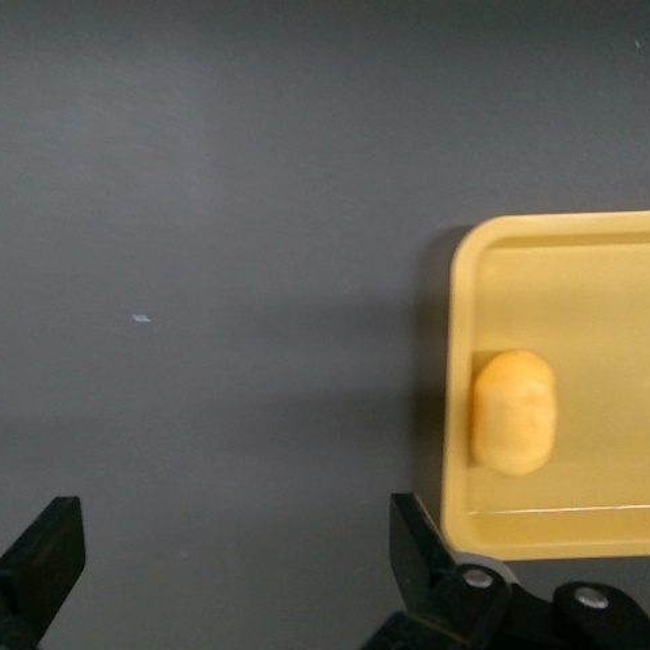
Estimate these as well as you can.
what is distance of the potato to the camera 34.9 centimeters
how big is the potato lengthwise 8.6 centimeters
